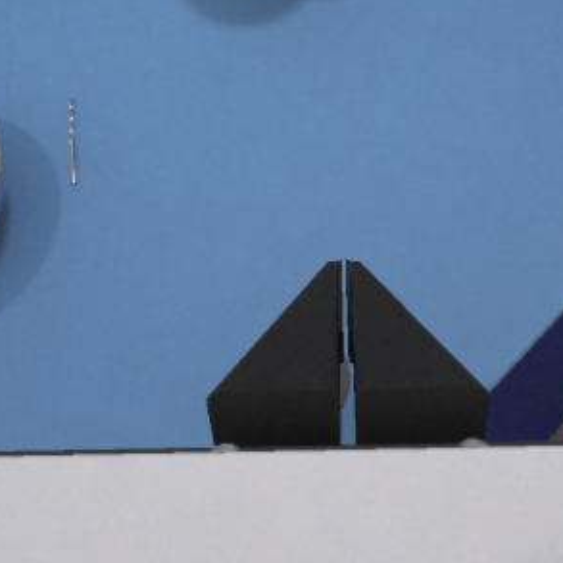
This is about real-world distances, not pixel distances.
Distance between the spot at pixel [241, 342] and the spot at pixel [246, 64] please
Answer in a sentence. I'd say 186 mm.
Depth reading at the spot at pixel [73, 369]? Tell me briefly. Roughly 364 mm.
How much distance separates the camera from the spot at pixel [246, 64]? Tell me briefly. 406 mm.
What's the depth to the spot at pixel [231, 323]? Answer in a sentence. The spot at pixel [231, 323] sits about 365 mm away.
